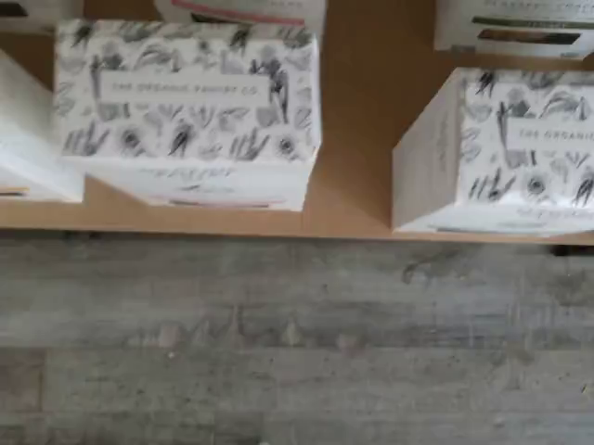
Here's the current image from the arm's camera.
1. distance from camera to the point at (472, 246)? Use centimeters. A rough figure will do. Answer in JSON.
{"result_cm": 52}
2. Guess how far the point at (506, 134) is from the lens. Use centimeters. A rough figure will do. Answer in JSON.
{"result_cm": 26}
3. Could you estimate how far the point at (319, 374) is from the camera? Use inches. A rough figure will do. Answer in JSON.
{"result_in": 20}
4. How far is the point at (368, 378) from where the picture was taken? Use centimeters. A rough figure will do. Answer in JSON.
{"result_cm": 50}
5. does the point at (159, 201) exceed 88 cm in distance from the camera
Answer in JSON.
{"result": false}
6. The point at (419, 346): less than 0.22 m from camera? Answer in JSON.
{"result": false}
